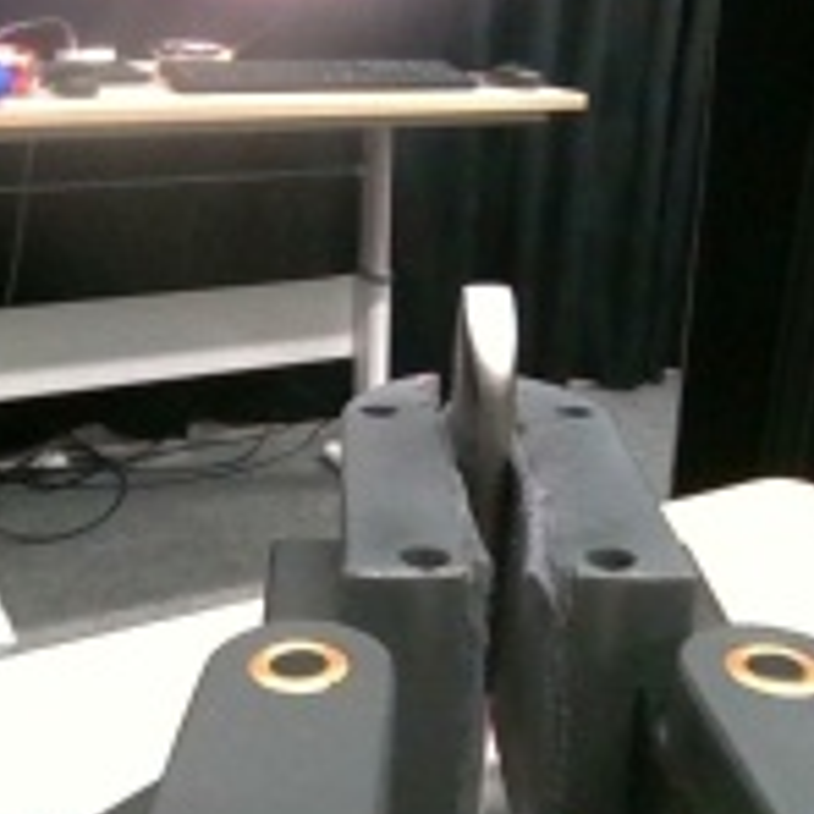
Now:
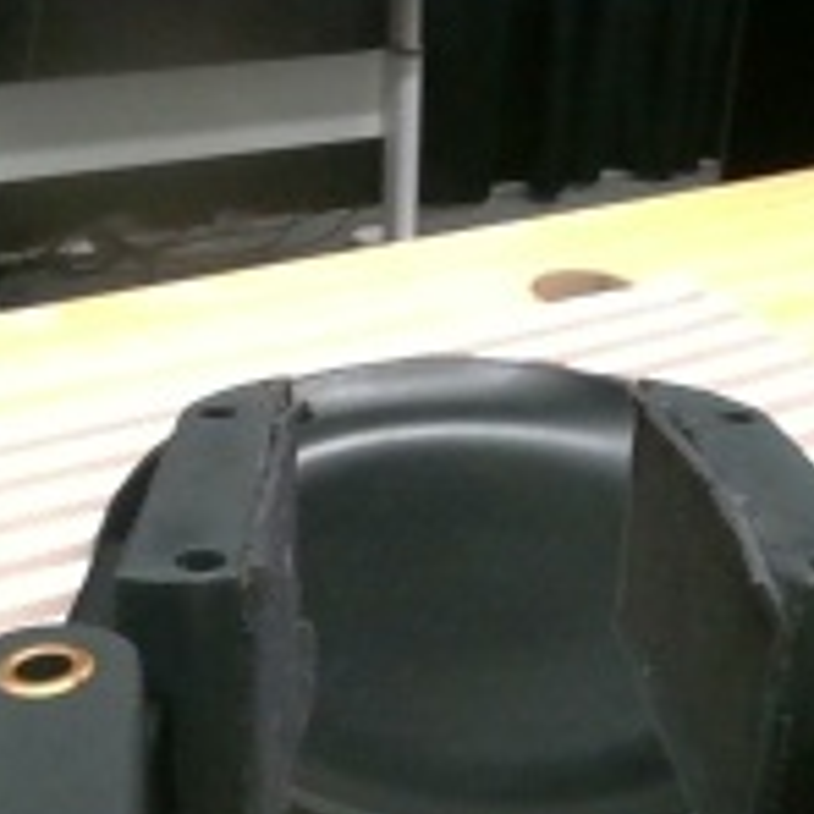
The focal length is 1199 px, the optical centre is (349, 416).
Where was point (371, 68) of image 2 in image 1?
[342, 293]
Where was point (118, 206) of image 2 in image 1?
[92, 418]
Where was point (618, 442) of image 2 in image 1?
out of view
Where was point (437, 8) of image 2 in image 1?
[405, 236]
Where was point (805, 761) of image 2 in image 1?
on the gripper
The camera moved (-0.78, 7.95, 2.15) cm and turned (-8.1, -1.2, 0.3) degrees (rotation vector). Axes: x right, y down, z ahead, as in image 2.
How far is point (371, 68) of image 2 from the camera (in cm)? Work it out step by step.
Same point in image 1: (342, 293)
Lens distortion: small
Without the rotation = (342, 293) rotated by (8.1, 1.2, -0.3) degrees = (366, 118)
Shift in y = 118 - 68 = 50 px
Pixels from centre = 118 - 416 = -298 px
Depth = (focal length * move down - pixels from centre * move ahead) / shift = (1199 * 7.95 - (-298) * 2.15) / 50 = (9532.05 - (-640.7)) / 50 = 10172.75 / 50 = 203.5 cm
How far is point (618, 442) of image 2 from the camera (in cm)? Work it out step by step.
Same point in image 1: out of view, so can't triangulate
Depth by eye: about 38.9 cm
